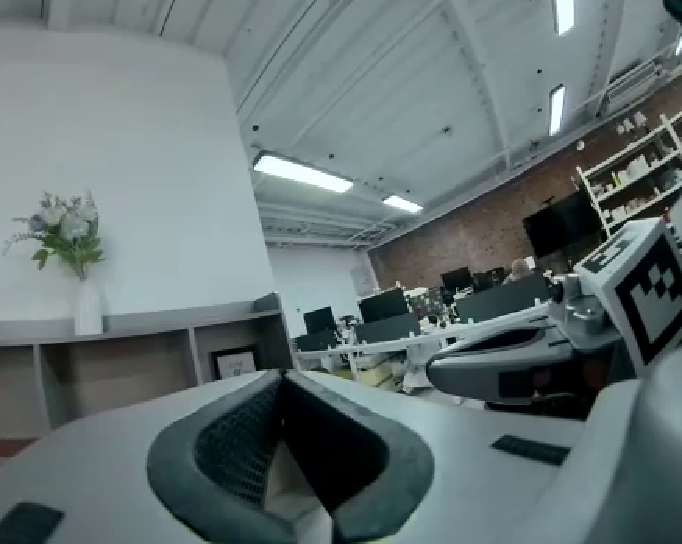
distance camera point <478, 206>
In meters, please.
Depth: 5.058 meters.
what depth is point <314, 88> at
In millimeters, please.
1756 millimeters from the camera.
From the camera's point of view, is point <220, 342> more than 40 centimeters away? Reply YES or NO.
YES
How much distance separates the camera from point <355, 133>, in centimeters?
It's about 254.4 centimeters away.
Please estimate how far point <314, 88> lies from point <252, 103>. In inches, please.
About 22.8 inches, straight-line.
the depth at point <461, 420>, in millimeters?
The camera is 64 millimeters from point <461, 420>.
